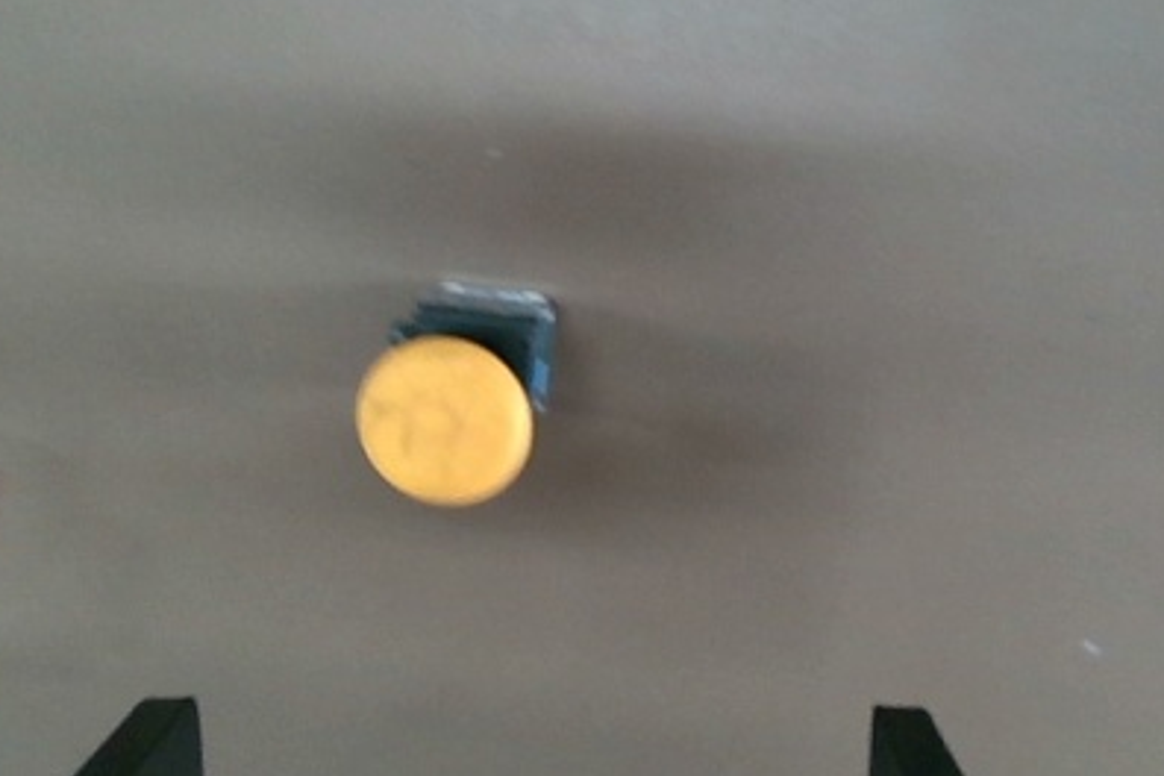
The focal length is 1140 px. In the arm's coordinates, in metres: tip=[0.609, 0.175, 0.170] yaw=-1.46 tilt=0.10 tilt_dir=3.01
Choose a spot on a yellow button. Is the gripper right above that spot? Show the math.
Yellow button: pixel (448, 421)
Going straight down, the gripper lands at: (593, 397)
Offset right in the image ≈ -0.029 m
Offset up in the image ≈ 0.016 m (measured in the arm's xy plane; from this camera angle, the point appears below the landing spot)
Image right, in the arm's axes = (cos(yaw), sin(yaw)) = (cos(-1.46), sin(-1.46)) = (0.111, -0.994)
Image up, in the arm's axes = (-sin(yaw), cos(yaw)) = (0.994, 0.111)
Move = offset right × image right + offset up × image up = -0.029 × (0.111, -0.994) + 0.016 × (0.994, 0.111) = (0.013, 0.031) m
New position = tip + move = (0.609, 0.175) + (0.013, 0.031) = (0.622, 0.206) m
Distance to move = √(0.013² + 0.031²) = 0.034 m
Lined up (within 0.02 m)? 0.034 ≥ 0.02, so no
